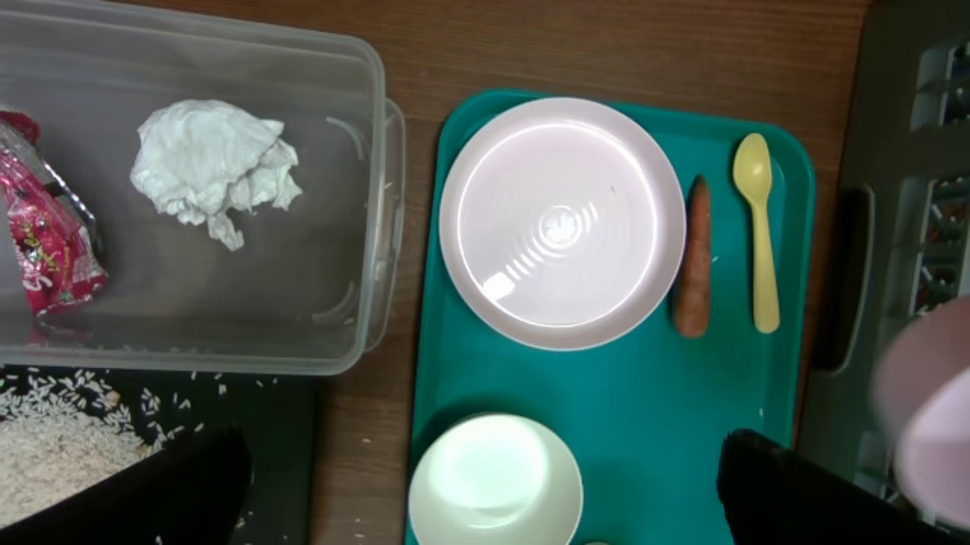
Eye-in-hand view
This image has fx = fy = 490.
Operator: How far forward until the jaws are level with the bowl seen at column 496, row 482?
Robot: About 196 millimetres.
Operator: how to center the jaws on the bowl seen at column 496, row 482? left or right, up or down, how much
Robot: 8 millimetres right, 235 millimetres down.
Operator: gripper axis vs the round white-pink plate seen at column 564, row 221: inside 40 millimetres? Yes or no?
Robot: No.
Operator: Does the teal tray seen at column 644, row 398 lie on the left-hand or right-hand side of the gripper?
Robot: Right.
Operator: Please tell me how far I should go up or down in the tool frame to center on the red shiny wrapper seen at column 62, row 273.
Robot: 64 millimetres down.
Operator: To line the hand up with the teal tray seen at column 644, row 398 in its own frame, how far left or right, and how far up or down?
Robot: 128 millimetres right, 192 millimetres down.
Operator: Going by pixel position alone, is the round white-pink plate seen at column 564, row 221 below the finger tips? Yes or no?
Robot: No.
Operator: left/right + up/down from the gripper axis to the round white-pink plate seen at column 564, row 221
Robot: 60 millimetres right, 58 millimetres down.
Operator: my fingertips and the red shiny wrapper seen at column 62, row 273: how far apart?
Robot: About 347 millimetres.
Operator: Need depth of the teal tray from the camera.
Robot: About 395 millimetres.
